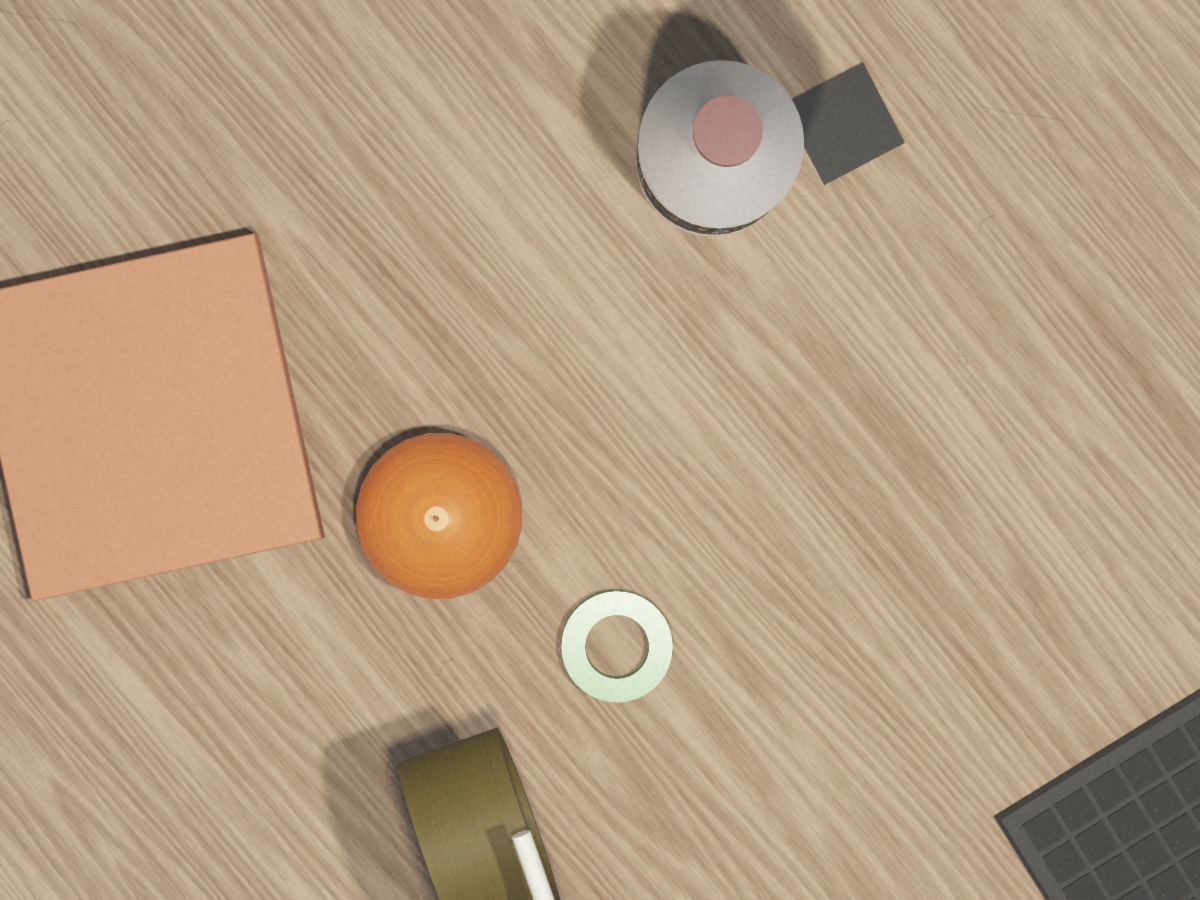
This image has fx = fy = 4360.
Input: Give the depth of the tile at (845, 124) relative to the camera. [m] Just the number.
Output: 2.18
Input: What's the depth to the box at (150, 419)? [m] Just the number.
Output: 2.16
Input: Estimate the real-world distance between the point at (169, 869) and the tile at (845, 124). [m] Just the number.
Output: 0.51
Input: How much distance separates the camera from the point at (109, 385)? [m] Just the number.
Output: 2.16
